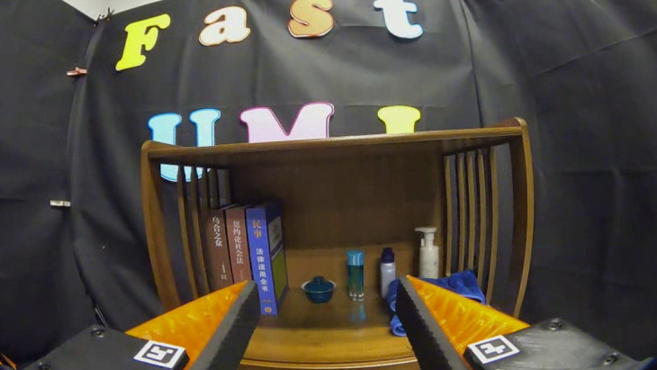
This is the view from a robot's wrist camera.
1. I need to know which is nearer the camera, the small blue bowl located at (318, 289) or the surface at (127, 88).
the small blue bowl located at (318, 289)
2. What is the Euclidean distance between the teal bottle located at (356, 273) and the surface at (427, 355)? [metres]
0.556 metres
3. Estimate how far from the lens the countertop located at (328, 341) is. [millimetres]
450 millimetres
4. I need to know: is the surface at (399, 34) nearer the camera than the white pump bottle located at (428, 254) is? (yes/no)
no
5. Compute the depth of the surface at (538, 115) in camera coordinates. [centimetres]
88.7 centimetres
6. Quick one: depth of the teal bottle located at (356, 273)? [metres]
0.621 metres
